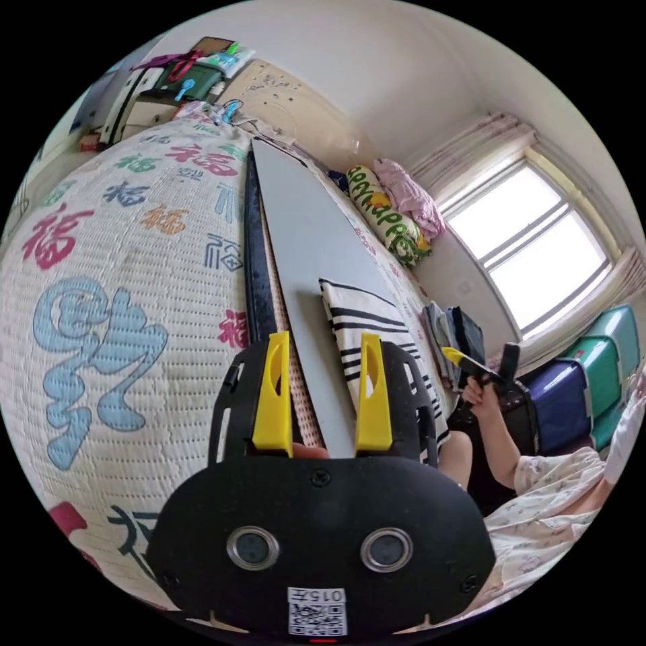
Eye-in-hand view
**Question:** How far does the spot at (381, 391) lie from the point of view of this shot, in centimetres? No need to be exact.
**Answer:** 8 cm

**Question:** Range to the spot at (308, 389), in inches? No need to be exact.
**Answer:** 9 in

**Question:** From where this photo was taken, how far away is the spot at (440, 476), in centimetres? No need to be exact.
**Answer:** 4 cm

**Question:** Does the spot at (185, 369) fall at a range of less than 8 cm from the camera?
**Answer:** no

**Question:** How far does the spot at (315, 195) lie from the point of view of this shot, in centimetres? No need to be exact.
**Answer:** 76 cm

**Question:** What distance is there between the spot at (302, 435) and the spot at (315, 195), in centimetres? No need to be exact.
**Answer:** 94 cm

